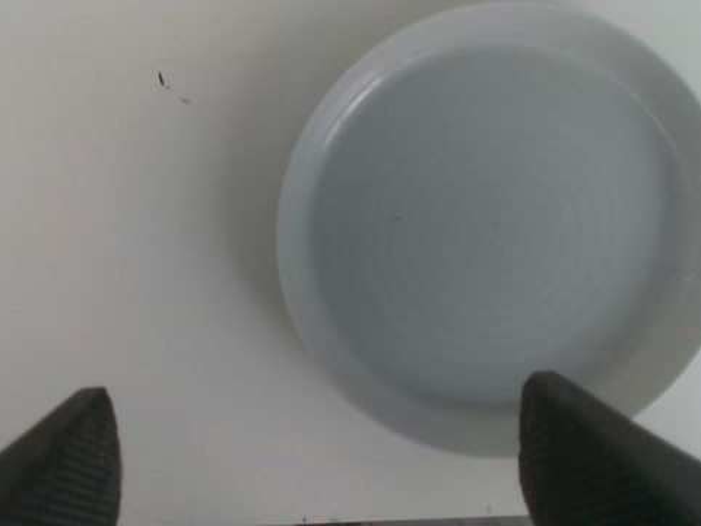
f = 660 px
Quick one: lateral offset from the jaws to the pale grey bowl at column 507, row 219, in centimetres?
Right: 8.0 cm.
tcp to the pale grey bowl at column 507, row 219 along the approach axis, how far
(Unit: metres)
0.158 m.
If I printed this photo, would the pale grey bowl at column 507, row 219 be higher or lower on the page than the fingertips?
Higher.
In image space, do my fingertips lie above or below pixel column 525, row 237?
Below.
